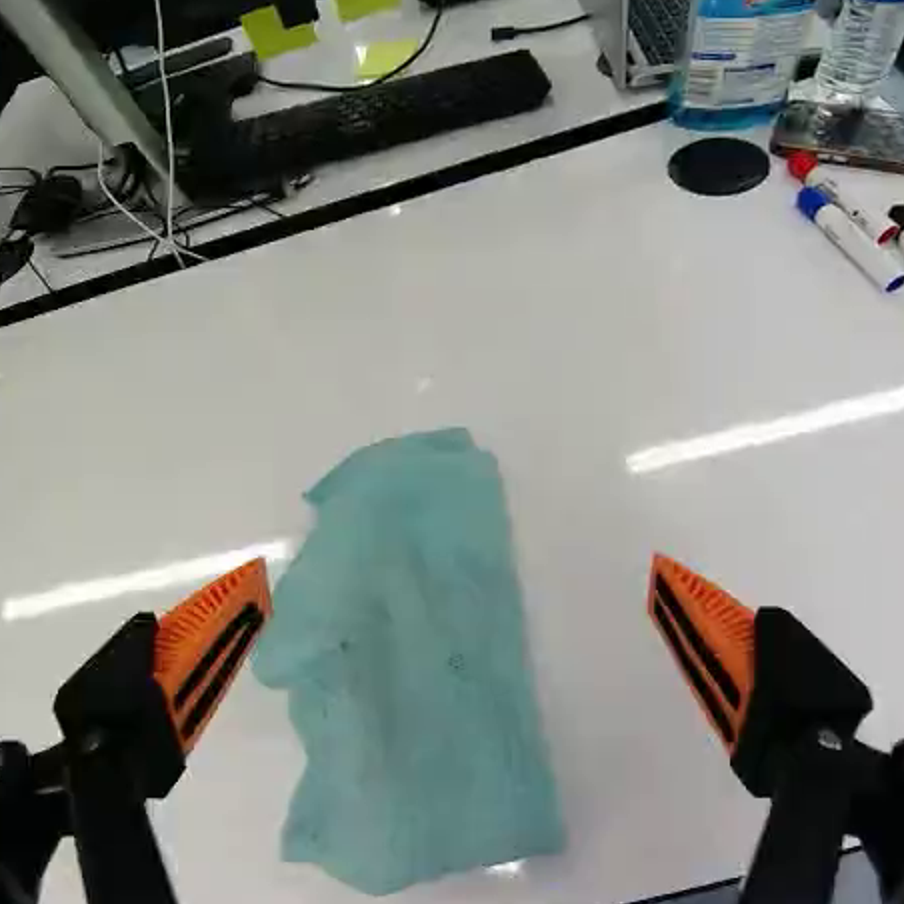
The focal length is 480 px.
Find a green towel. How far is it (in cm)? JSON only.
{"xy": [391, 645], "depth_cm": 28.2}
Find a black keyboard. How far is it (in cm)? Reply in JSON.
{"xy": [237, 157], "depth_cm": 56.1}
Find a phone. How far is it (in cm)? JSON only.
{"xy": [867, 137], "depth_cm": 42.6}
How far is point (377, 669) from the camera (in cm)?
27.6
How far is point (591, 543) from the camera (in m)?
0.31
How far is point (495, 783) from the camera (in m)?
0.25
